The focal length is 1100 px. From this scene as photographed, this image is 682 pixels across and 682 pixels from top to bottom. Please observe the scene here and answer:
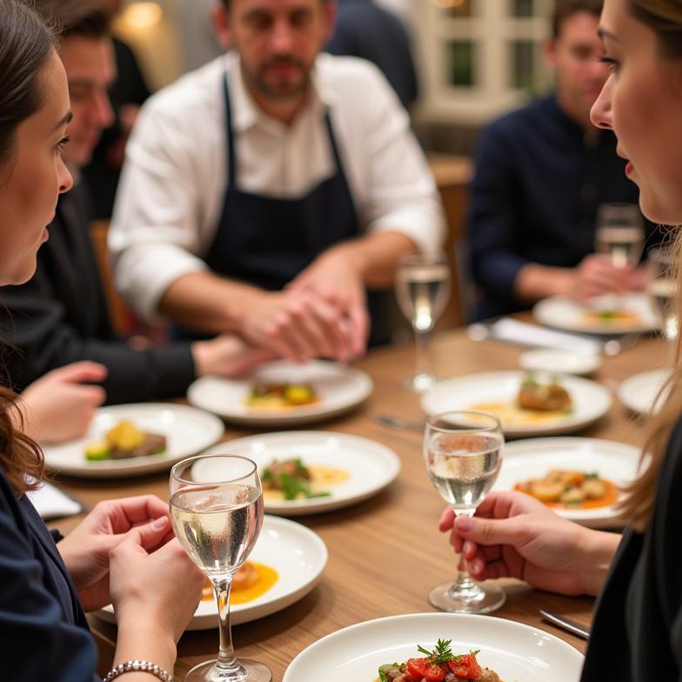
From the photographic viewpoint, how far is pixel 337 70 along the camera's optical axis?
3161 millimetres

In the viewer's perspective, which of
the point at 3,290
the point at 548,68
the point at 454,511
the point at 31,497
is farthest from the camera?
the point at 548,68

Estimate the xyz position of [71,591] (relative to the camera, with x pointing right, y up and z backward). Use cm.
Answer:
(-29, -27, -119)

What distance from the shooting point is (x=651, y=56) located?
90 cm

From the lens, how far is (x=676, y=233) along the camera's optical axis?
1.26 m

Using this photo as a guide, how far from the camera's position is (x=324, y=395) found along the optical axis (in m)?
2.19

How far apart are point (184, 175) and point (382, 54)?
2888mm

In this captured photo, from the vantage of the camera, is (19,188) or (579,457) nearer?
(19,188)

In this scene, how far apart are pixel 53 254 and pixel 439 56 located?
5915 mm

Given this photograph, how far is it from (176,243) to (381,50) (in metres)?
3.01

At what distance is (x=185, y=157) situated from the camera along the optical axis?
293cm

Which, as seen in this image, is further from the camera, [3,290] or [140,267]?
[140,267]

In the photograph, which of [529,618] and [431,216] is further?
[431,216]

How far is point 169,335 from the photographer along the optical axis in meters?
3.17

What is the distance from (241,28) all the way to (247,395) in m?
1.18

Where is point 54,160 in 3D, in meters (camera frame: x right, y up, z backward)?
(-0.31, 0.19, -1.18)

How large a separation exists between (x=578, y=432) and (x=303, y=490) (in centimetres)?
56

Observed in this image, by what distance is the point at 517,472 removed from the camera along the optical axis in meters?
1.75

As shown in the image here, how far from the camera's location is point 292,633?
1.31 meters

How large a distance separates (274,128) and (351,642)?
201 centimetres

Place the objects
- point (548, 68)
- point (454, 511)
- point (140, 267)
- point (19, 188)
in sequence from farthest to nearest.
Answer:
point (548, 68)
point (140, 267)
point (454, 511)
point (19, 188)

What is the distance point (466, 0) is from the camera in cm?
751

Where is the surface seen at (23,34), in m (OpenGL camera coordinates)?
(-0.32, 0.30, -1.09)
